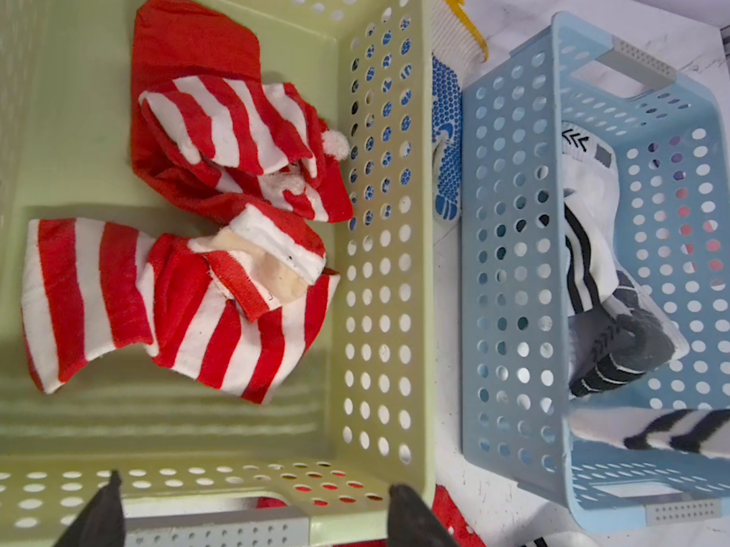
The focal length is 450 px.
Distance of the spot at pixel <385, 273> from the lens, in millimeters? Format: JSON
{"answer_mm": 265}

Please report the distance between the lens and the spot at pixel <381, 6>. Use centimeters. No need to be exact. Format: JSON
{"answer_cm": 29}

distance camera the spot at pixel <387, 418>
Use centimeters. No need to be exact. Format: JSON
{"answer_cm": 25}

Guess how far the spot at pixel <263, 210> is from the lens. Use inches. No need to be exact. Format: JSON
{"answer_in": 8}

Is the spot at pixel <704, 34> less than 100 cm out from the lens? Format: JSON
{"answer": true}

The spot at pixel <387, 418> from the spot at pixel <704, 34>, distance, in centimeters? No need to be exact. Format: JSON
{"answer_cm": 66}

